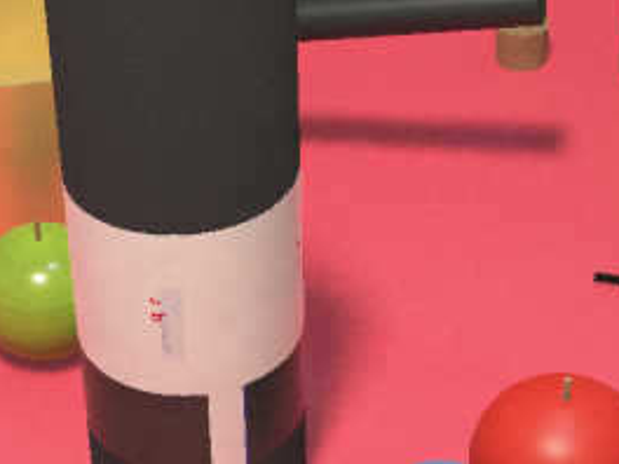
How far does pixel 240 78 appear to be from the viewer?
0.73m

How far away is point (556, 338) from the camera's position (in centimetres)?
95.1

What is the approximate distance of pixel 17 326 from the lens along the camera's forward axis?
2.987ft

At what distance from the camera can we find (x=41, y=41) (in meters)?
1.12

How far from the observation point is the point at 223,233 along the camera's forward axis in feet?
2.49

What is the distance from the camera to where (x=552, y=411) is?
2.671ft

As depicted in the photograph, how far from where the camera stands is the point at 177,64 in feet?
2.34

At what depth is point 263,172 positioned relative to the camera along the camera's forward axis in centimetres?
75.6
